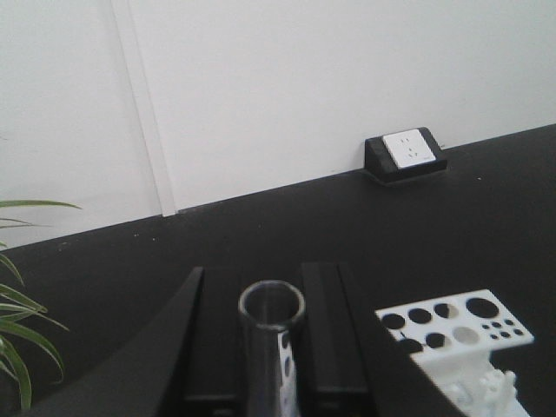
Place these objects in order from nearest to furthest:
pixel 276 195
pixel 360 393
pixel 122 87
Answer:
1. pixel 360 393
2. pixel 122 87
3. pixel 276 195

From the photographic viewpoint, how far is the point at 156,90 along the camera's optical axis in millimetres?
745

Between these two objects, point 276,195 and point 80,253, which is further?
point 276,195

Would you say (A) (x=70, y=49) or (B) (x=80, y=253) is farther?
(B) (x=80, y=253)

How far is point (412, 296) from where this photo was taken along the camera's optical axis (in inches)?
23.28

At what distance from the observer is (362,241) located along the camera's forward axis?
714 millimetres

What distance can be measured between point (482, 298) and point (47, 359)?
52.0 cm

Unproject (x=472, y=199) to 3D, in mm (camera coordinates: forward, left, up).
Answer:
(804, -375, -17)

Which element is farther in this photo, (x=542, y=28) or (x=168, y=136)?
(x=542, y=28)

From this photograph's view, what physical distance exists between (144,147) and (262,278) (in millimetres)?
329

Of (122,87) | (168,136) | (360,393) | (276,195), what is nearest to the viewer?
(360,393)

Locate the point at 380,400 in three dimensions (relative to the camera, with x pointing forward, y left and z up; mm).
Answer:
(70, -18, -34)

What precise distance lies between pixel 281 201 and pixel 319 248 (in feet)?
0.583

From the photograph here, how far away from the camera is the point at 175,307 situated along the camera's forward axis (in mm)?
97

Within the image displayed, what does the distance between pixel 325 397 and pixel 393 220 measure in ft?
2.349

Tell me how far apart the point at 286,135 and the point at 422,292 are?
1.334 feet

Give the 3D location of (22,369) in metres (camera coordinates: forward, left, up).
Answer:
(0.511, 0.294, -0.213)

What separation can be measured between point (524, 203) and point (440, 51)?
346 millimetres

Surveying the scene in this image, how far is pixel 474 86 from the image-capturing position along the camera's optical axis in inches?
37.65

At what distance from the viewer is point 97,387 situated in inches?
2.71

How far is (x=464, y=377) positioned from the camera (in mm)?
409

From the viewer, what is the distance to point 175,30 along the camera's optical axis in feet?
2.340

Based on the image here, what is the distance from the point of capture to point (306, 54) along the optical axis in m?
0.802
